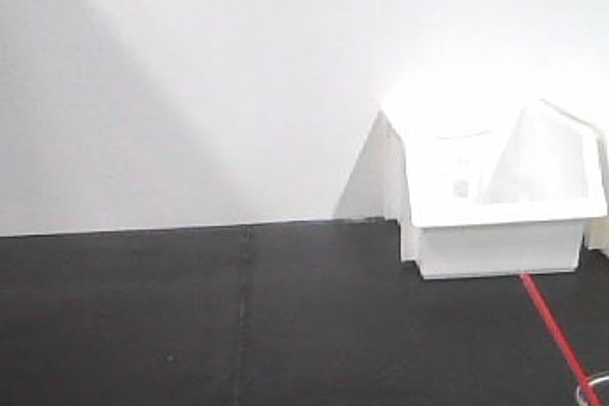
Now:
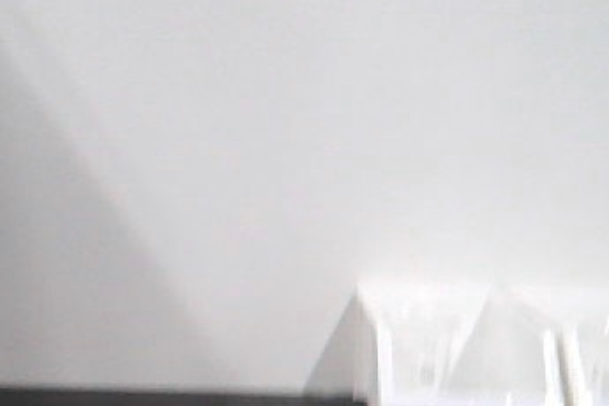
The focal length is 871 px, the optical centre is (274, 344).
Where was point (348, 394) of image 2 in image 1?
[379, 213]
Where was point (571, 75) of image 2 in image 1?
out of view
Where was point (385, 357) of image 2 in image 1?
[415, 169]
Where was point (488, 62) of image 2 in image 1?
out of view
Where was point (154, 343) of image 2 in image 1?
[175, 180]
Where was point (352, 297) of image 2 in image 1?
[377, 114]
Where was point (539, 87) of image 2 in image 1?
out of view
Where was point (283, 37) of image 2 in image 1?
out of view
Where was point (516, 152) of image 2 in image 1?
out of view
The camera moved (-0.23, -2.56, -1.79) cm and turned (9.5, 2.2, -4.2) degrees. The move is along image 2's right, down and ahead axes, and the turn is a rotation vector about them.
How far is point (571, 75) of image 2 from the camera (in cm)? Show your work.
Same point in image 1: out of view, so can't triangulate
Depth by eye ≈ 87.5 cm
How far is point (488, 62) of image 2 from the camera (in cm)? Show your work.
Same point in image 1: out of view, so can't triangulate
Depth by eye ≈ 87.0 cm
